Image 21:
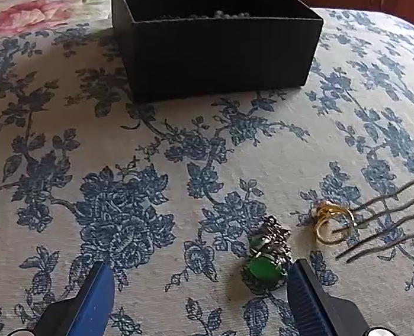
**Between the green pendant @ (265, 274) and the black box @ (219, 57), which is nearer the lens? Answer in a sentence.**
The closer one is the green pendant.

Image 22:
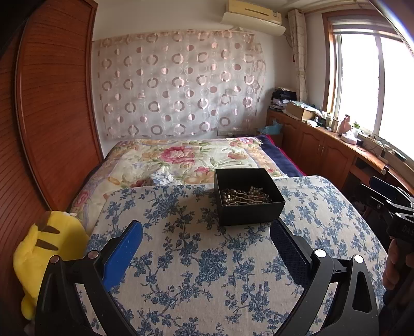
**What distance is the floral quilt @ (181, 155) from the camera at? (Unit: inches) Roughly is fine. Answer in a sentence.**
It's 48 inches away.

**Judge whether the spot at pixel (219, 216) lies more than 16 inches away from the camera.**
no

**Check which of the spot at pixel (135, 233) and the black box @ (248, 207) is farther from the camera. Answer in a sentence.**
My answer is the black box @ (248, 207).

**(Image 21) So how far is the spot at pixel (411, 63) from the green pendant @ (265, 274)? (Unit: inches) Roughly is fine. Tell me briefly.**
Just about 12 inches.

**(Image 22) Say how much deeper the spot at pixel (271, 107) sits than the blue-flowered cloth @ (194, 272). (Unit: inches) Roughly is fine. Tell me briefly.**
About 73 inches further away.

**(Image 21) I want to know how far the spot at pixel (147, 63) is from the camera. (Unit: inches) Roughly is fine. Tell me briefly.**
Somewhere near 8 inches.

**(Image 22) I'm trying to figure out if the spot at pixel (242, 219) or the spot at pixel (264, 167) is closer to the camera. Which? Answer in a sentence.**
I'd say the spot at pixel (242, 219).

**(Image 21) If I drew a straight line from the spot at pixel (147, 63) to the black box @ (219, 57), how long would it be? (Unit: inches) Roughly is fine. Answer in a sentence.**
It's about 2 inches.

